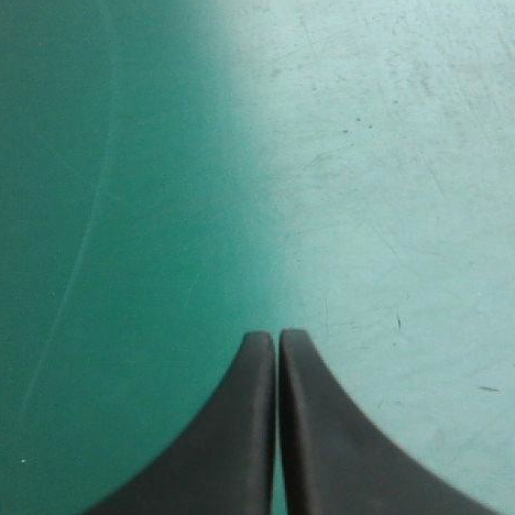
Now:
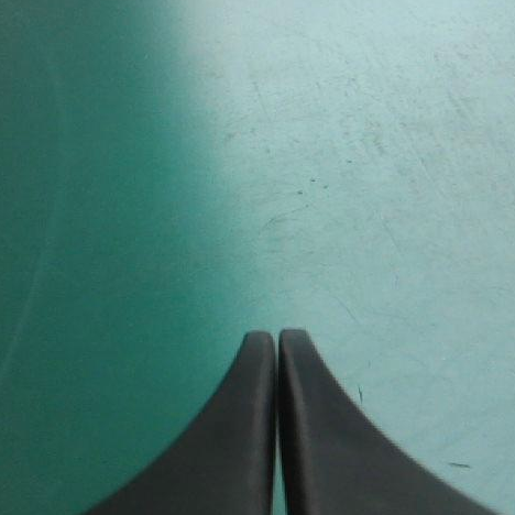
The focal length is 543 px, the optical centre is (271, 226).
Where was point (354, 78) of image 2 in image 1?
[404, 16]
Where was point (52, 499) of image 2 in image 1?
[118, 398]
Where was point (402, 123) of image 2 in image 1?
[450, 64]
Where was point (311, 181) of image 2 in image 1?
[357, 120]
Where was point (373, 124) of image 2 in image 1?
[421, 64]
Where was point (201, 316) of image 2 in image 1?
[250, 245]
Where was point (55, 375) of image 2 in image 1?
[116, 292]
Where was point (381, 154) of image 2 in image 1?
[427, 95]
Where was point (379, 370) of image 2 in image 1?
[417, 302]
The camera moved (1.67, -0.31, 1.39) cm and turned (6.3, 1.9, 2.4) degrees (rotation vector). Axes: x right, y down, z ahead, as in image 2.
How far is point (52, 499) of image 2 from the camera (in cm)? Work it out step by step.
Same point in image 1: (118, 398)
Lens distortion: small
Without the rotation = (118, 398) rotated by (-6.3, -1.9, -2.4) degrees = (100, 476)
Parallax in x = 100 - 52 = 48 px
Pixels from centre = 100 - 271 = -171 px
Depth = (focal length * move right - pixels from centre * move ahead) / parallax = (543 * 1.67 - (-171) * 1.39) / 48 = (906.81 - (-237.69)) / 48 = 1144.5 / 48 = 23.8 cm
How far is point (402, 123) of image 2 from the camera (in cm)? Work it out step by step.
Same point in image 1: (450, 64)
Lens distortion: small
Without the rotation = (450, 64) rotated by (-6.3, -1.9, -2.4) degrees = (420, 122)
Parallax in x = 420 - 402 = 18 px
Pixels from centre = 420 - 271 = 149 px
Depth = (focal length * move right - pixels from centre * move ahead) / parallax = (543 * 1.67 - 149 * 1.39) / 18 = (906.81 - 207.11) / 18 = 699.7 / 18 = 38.9 cm
